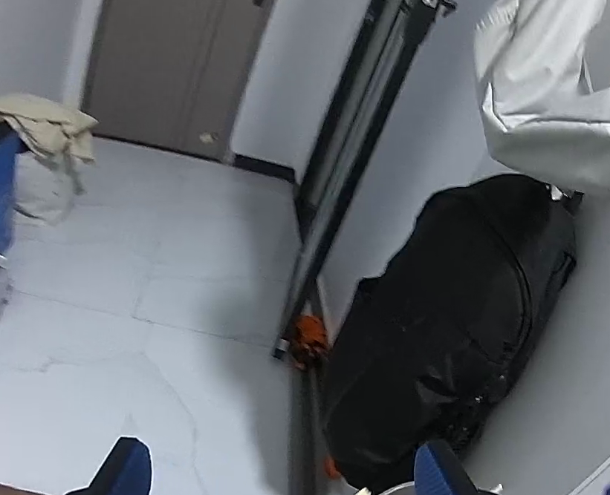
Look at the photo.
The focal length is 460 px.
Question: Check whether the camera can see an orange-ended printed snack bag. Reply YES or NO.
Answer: NO

Question: please estimate depth for the black bag at [453, 326]
If something is missing from the image, reply "unknown".
Answer: 1.6 feet

